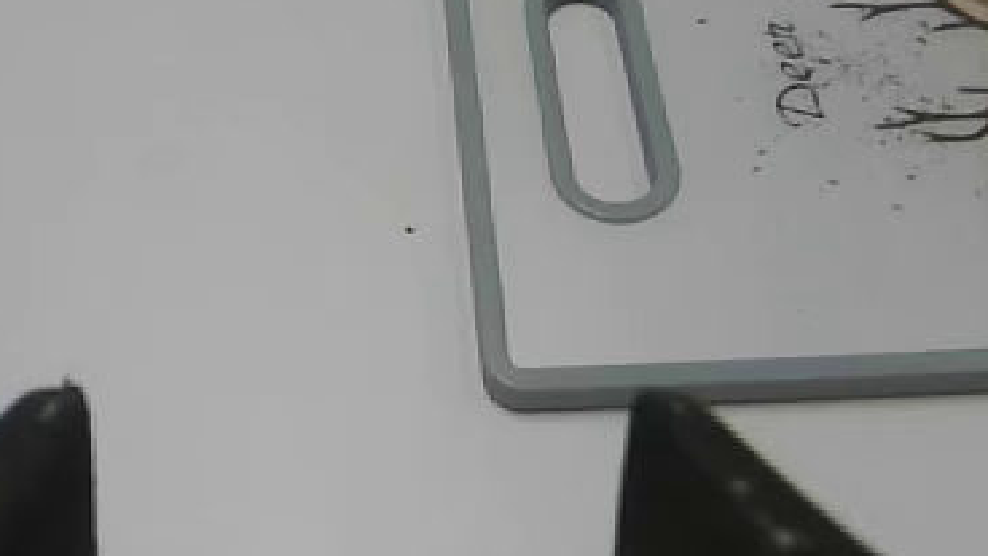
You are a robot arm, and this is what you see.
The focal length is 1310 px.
Is the board seen at (758, 318) left or right of the gripper, and by how much? No need to be exact.
right 12cm
How much more must the gripper move forward for its fingers to be level with the board seen at (758, 318)? No need to be exact.
about 24cm
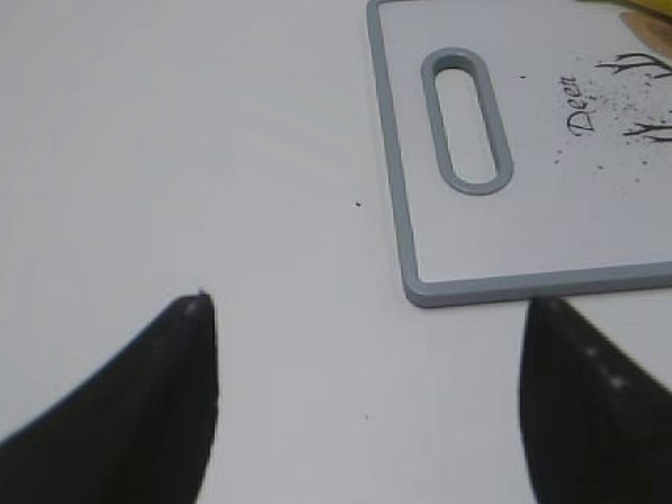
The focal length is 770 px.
Is the cutting board seen at (541, 251) left or right of the gripper, and by how much? No need to be exact.
right 9cm
How much more must the gripper move forward for its fingers to be level with the cutting board seen at (541, 251)? No need to be exact.
about 24cm
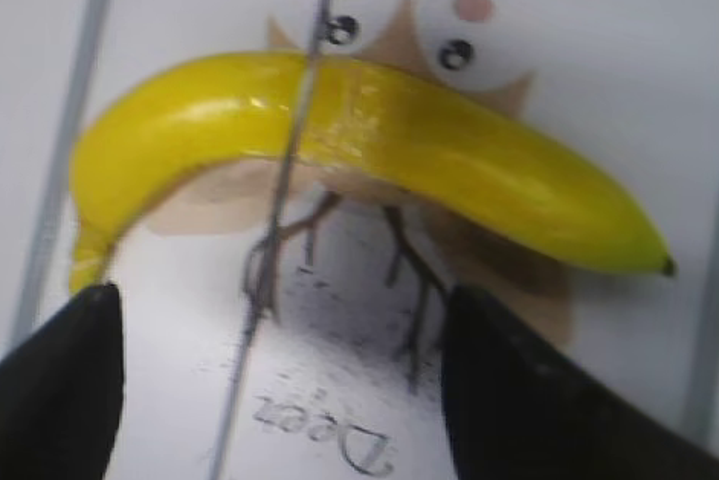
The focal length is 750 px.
Is the banana seen at (419, 144) left or right of the gripper, and by how much? No need to be exact.
right 4cm
How much more must the gripper move forward for its fingers to be level with the banana seen at (419, 144)? No need to be exact.
about 11cm
